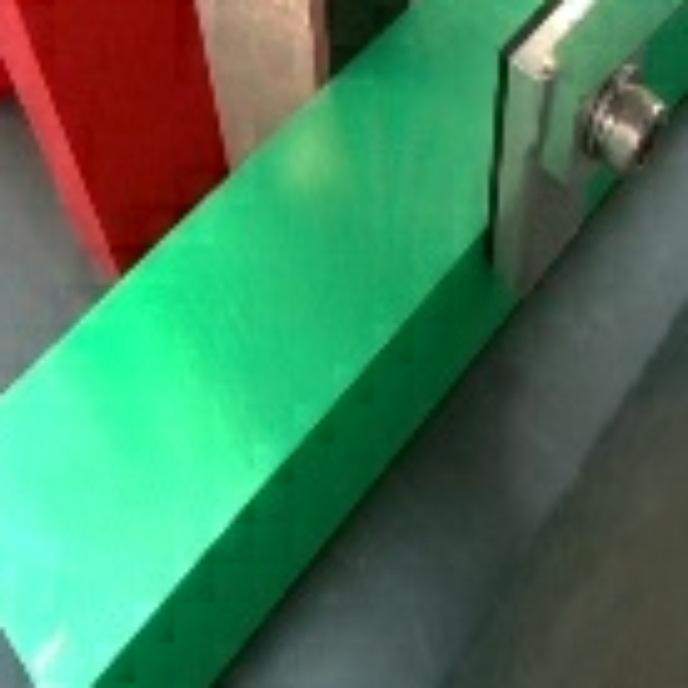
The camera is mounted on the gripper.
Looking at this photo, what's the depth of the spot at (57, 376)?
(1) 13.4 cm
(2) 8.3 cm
(1) 13.4 cm
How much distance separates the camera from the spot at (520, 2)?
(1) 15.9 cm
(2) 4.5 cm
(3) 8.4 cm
(1) 15.9 cm
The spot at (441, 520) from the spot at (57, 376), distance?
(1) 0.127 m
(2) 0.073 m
(2) 0.073 m
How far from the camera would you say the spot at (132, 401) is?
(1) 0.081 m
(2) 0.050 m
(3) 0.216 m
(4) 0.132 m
(4) 0.132 m
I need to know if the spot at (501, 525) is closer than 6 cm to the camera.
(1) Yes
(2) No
(2) No
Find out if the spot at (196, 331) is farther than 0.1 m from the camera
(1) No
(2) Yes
(2) Yes
